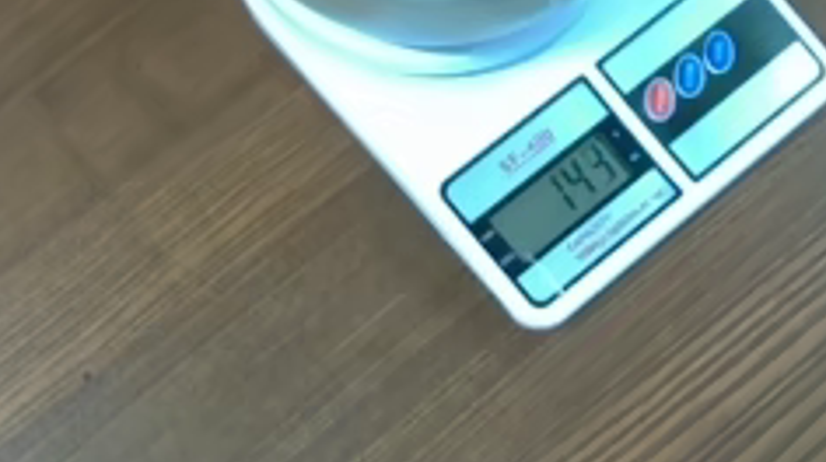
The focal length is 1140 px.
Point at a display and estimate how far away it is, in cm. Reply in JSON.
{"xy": [586, 173], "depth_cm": 39.5}
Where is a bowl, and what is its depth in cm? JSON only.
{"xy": [502, 12], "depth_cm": 33.9}
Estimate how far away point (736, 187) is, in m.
0.42
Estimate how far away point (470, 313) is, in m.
0.40
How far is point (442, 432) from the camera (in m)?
0.39
